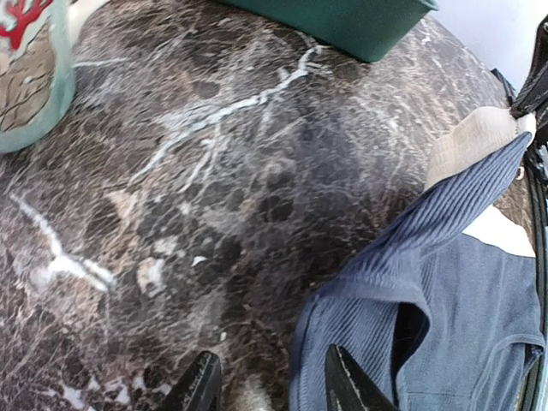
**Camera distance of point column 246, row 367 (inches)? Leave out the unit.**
4.6

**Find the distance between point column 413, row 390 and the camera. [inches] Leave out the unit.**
5.1

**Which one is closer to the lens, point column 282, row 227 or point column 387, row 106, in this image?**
point column 282, row 227

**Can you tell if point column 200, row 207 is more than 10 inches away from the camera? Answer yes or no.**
No.

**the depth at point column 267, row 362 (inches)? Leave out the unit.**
4.7

